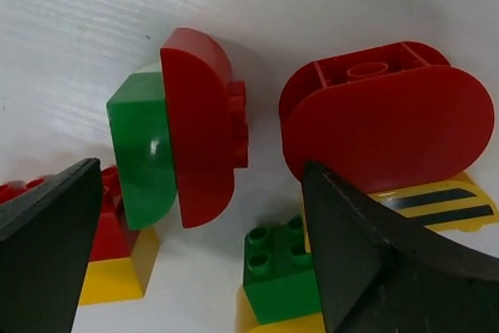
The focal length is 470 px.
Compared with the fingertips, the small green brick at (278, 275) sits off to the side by 2.7 centimeters right.
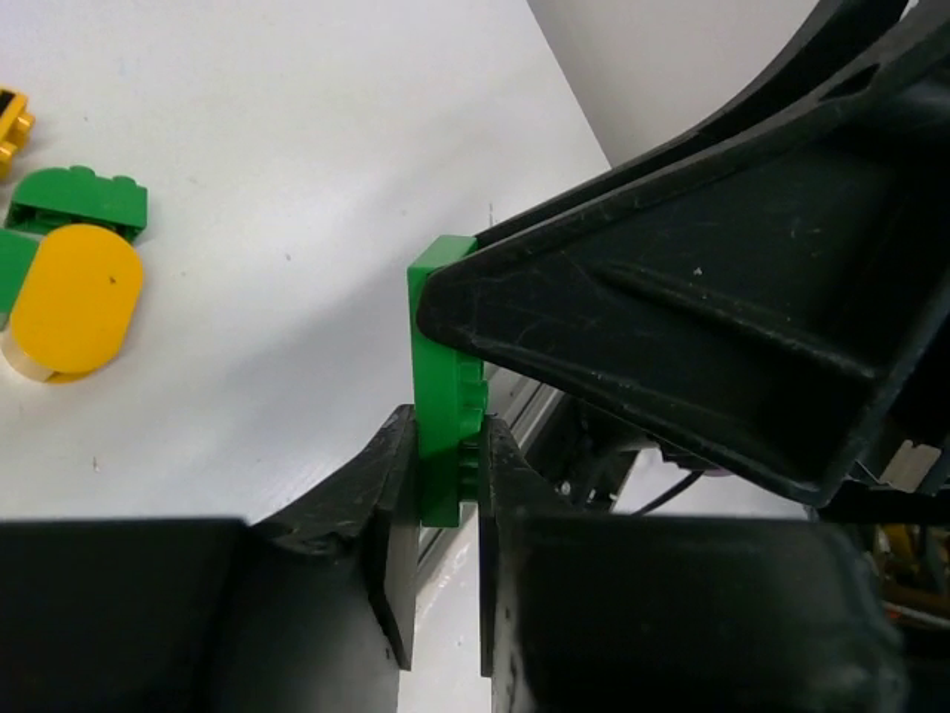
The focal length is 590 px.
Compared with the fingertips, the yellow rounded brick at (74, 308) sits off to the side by 15.4 centimeters left.
